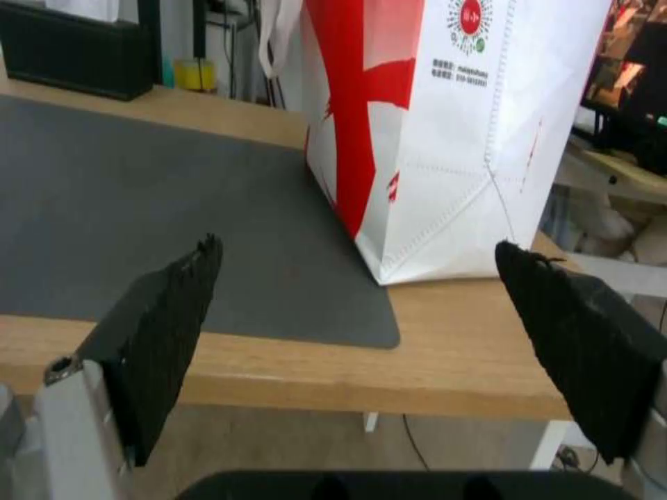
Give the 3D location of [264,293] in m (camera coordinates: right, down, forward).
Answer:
(-0.071, 0.036, 0.346)

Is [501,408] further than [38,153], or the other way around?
[38,153]

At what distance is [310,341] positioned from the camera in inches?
12.42

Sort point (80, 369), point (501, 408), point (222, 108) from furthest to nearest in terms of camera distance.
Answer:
point (222, 108) → point (501, 408) → point (80, 369)

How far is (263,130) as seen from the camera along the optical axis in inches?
27.27

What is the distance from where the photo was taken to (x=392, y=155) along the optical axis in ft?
1.052

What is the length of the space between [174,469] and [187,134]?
34.89 inches

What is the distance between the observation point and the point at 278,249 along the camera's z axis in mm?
404

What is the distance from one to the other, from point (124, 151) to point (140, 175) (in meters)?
0.070

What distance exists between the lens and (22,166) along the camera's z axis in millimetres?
418

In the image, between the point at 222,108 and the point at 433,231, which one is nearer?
the point at 433,231

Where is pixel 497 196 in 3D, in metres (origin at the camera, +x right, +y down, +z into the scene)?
(0.179, -0.041, 0.368)

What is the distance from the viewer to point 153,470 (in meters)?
1.065

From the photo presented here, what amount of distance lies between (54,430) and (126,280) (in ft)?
0.992

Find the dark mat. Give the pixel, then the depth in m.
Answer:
[139,194], 0.429 m

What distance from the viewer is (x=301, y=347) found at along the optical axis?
309 mm

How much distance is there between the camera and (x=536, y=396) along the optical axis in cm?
32.8
